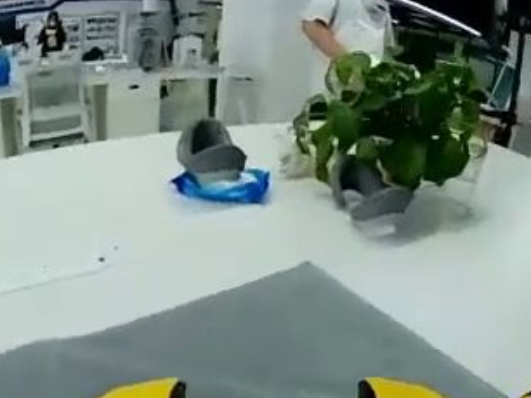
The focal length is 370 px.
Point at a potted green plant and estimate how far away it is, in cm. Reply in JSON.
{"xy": [406, 119], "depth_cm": 58.6}
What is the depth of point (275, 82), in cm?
318.6
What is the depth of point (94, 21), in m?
5.047
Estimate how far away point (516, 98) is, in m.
1.612
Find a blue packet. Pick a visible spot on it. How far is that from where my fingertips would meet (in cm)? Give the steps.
Where the fingertips would meet: at (282, 358), depth ≈ 12.4 cm
Blue packet: at (249, 192), depth ≈ 63.9 cm
Ahead = object depth − fingertip depth = 63.9 − 12.4 = 51.5 cm
Right of the fingertips ≈ -6.8 cm
Down from the fingertips ≈ -9.2 cm
Straight-line distance = √(ahead² + right² + down²) = √(51.5² + (-6.8)² + (-9.2)²) = 52.8 cm
